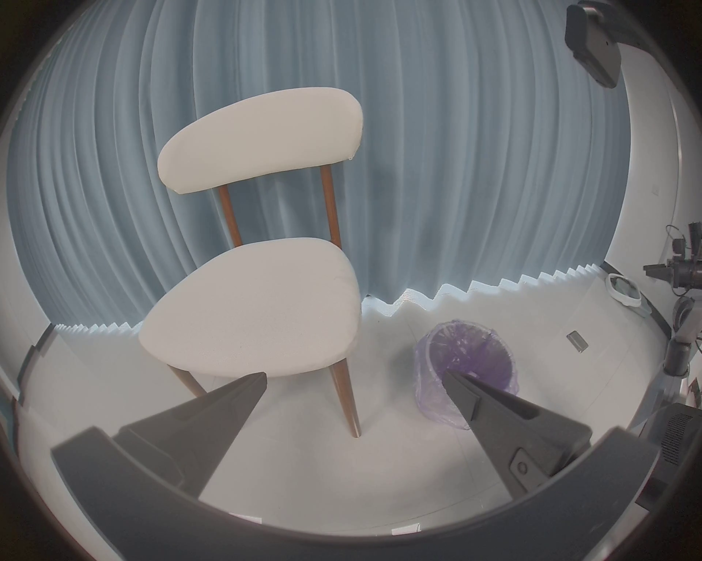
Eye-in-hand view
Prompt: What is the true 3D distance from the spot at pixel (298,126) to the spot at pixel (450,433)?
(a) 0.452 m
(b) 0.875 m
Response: (b)

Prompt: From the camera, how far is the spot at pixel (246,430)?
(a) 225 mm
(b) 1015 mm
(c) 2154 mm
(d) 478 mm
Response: (d)

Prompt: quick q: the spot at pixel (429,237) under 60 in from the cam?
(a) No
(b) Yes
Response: (b)

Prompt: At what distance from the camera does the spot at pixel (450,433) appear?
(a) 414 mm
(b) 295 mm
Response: (a)

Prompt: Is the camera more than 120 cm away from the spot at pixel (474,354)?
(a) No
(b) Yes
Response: (a)

